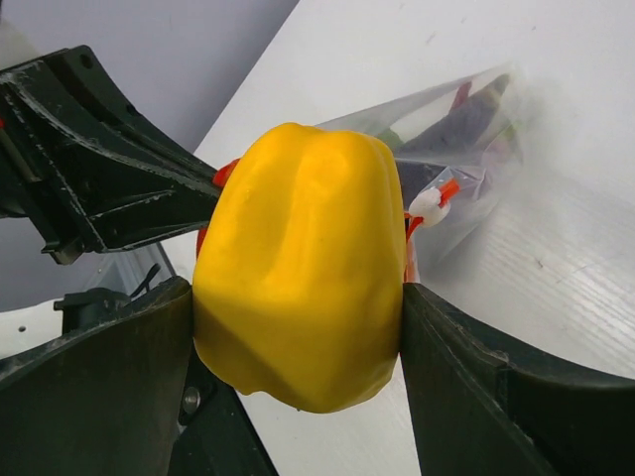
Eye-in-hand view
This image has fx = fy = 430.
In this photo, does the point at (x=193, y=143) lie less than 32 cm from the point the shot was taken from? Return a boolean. false
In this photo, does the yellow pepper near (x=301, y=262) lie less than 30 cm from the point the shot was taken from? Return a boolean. true
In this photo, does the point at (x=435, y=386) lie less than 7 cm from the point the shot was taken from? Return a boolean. false
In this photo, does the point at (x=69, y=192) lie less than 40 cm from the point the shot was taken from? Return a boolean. true
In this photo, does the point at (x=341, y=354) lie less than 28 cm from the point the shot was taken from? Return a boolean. true
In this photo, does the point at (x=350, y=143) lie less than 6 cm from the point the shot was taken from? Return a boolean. false
